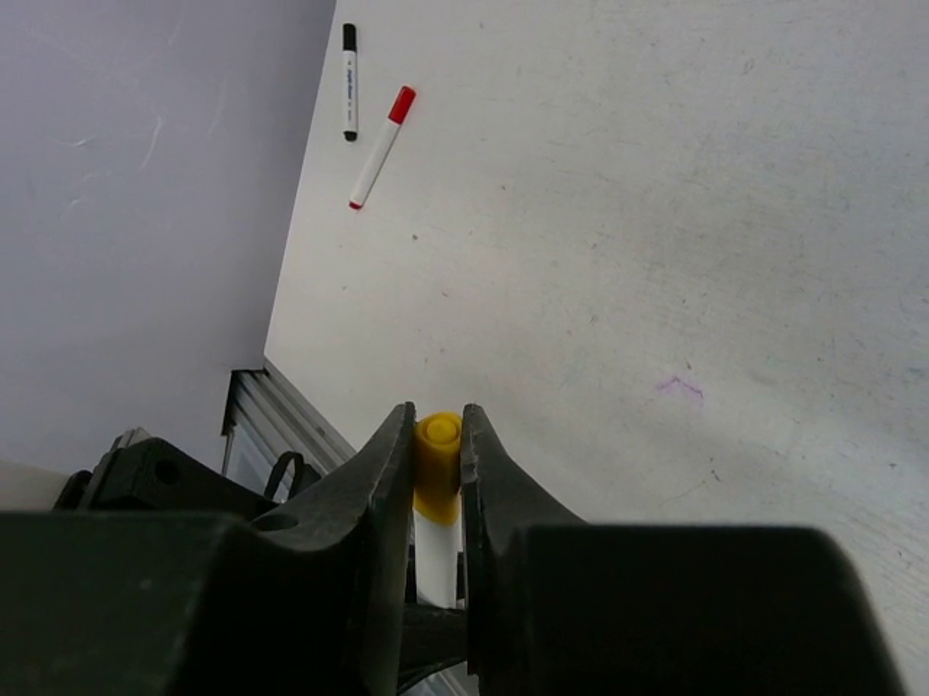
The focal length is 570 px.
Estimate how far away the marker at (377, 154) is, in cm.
52.3
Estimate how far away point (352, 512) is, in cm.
8.1
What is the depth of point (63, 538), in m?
0.034
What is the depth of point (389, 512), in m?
0.089
